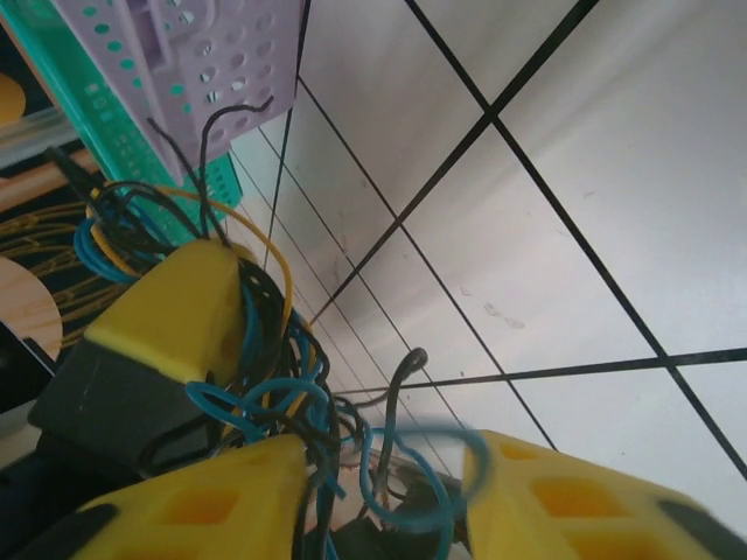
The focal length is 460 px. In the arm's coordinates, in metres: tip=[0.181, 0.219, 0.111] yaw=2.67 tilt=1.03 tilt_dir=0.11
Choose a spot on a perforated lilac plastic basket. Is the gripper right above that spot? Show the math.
Perforated lilac plastic basket: pixel (177, 61)
Where the gripper would land: (668, 234)
Gap right in the picture ≈ -0.169 m
Gap up in the picture ≈ 0.001 m
Picture right, in the arm's axes = (cos(yaw), sin(yaw)) = (cos(2.67), sin(2.67)) = (-0.891, 0.454)
Picture up, in the arm's axes = (-sin(yaw), cos(yaw)) = (-0.454, -0.891)
Move = gap right · picture right + gap up · picture up = -0.169 · (-0.891, 0.454) + 0.001 · (-0.454, -0.891) = (0.150, -0.078) m
Target = tip + move = (0.181, 0.219) + (0.150, -0.078) = (0.331, 0.141) m
Distance to move = √(0.150² + (-0.078)²) = 0.169 m
Lined up (within 0.02 m)? 0.169 ≥ 0.02, so no
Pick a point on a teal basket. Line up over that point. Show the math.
Teal basket: pixel (102, 123)
Where the gripper would land: (668, 234)
Gap right in the picture ≈ -0.332 m
Gap up in the picture ≈ -0.102 m (measured in the arm's xy plane; from this camera angle, the point appears above the landing spot)
Picture right, in the arm's axes = (cos(yaw), sin(yaw)) = (cos(2.67), sin(2.67)) = (-0.891, 0.454)
Picture up, in the arm's axes = (-sin(yaw), cos(yaw)) = (-0.454, -0.891)
Move = gap right · picture right + gap up · picture up = -0.332 · (-0.891, 0.454) + (-0.102) · (-0.454, -0.891) = (0.342, -0.060) m
Target = tip + move = (0.181, 0.219) + (0.342, -0.060) = (0.523, 0.159) m
Distance to move = √(0.342² + (-0.060)²) = 0.347 m
Already lined up (within 0.02 m)? 0.347 ≥ 0.02, so no
